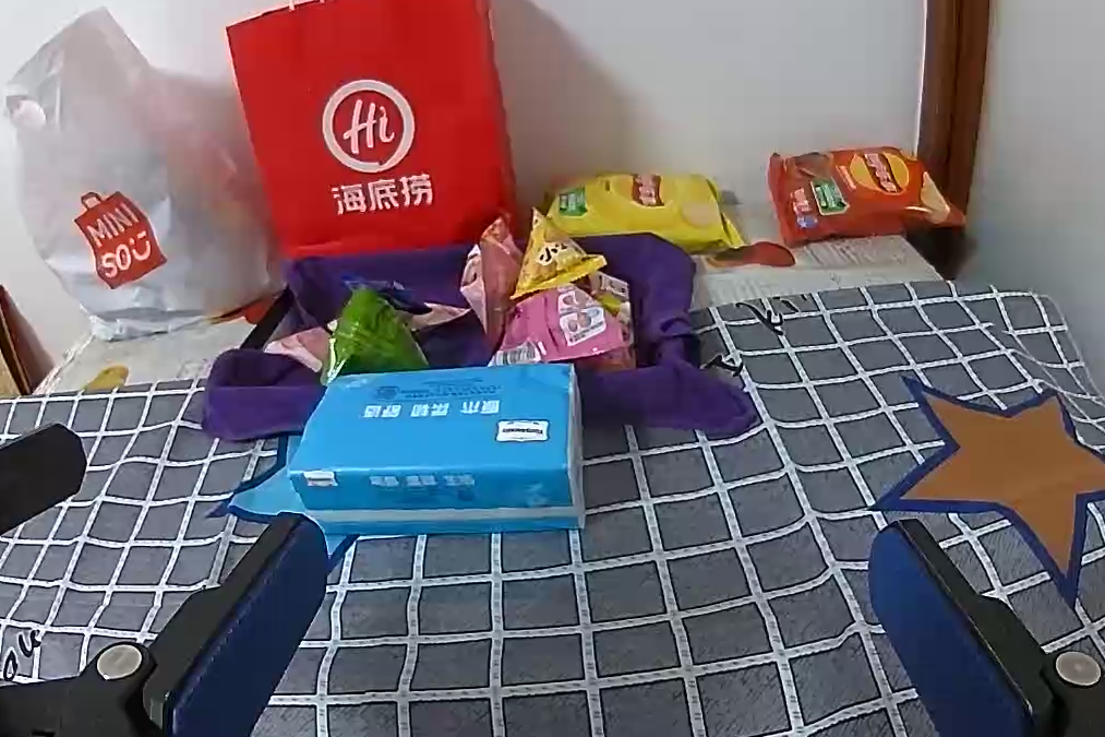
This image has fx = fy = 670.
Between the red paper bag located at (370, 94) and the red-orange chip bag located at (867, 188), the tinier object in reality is the red-orange chip bag.
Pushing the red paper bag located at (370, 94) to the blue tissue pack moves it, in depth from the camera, closer
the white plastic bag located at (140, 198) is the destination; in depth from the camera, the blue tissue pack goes farther
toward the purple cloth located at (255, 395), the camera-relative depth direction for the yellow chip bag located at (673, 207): closer
